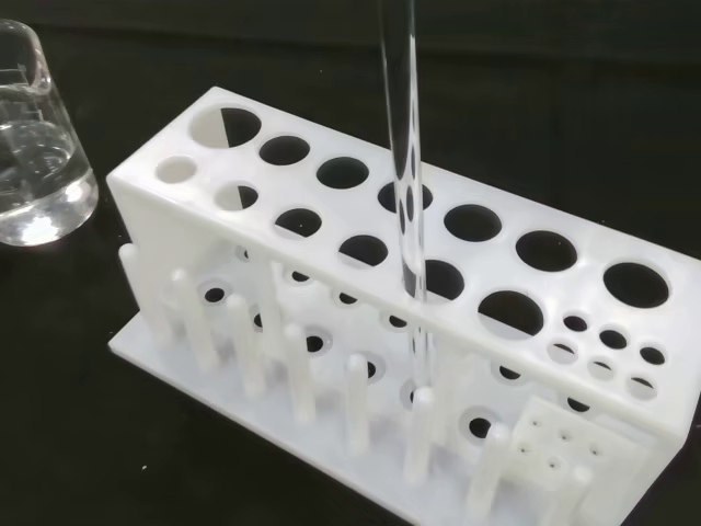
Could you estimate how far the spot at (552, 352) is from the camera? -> approximately 0.211 m
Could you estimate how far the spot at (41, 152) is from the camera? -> approximately 0.335 m
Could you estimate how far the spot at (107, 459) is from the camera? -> approximately 0.286 m
